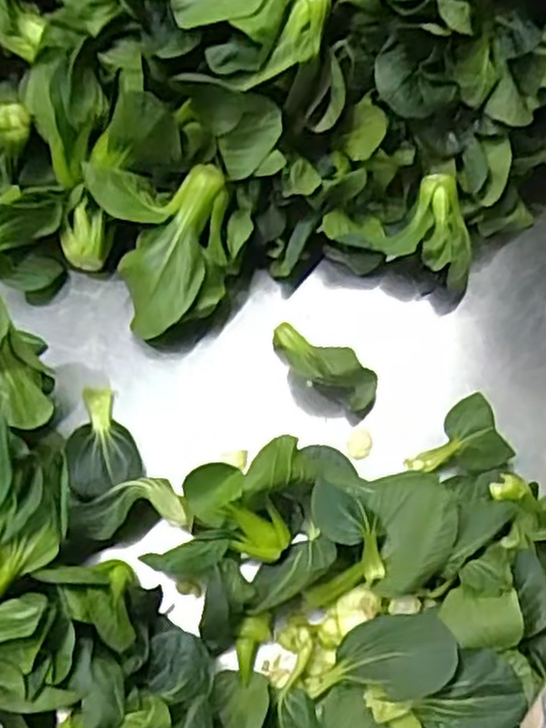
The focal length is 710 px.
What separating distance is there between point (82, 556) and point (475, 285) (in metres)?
0.357

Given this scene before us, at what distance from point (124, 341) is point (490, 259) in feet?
0.980

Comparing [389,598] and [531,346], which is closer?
[389,598]

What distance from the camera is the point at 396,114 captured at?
561 mm

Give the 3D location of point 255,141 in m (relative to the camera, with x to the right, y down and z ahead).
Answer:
(-0.012, -0.155, 0.528)

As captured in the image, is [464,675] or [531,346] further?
[531,346]

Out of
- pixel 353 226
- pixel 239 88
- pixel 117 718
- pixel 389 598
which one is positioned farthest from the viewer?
pixel 353 226

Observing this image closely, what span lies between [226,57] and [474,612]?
1.326 ft

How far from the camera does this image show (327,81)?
559 millimetres

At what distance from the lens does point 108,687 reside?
0.384 m

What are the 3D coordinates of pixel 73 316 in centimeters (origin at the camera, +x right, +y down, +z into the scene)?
(-15.8, -3.5, 57.4)

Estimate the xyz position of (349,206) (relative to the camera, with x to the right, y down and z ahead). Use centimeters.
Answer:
(6.1, -12.1, 58.1)

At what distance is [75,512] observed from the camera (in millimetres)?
464

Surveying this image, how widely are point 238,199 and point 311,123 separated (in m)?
0.077

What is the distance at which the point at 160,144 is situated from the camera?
0.551 m

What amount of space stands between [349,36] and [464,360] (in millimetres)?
254

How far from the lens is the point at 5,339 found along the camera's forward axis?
1.558 ft

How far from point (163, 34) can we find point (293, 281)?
0.197 metres

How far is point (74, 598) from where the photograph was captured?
1.323 feet

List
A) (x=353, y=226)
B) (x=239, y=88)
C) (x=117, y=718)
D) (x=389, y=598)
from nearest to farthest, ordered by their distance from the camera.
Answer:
(x=117, y=718), (x=389, y=598), (x=239, y=88), (x=353, y=226)

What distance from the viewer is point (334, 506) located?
0.448m

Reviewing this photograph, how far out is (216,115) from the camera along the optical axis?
522 mm
